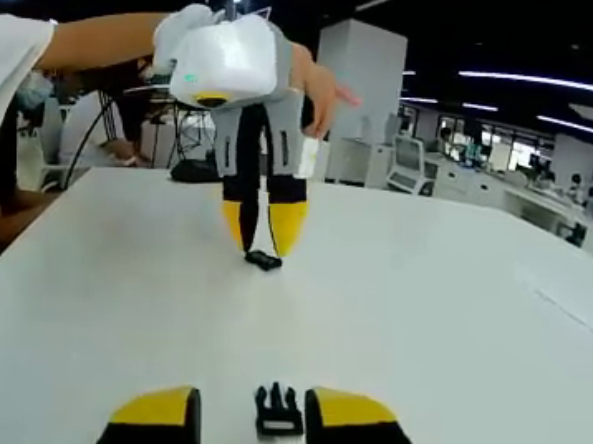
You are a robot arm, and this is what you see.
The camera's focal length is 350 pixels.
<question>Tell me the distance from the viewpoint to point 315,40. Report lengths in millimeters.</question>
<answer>5336 mm</answer>
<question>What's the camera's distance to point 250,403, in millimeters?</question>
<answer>150 mm</answer>
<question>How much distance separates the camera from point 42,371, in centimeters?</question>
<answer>12.6 cm</answer>
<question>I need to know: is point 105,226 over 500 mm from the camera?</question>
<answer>no</answer>
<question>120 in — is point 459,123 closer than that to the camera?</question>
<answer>no</answer>
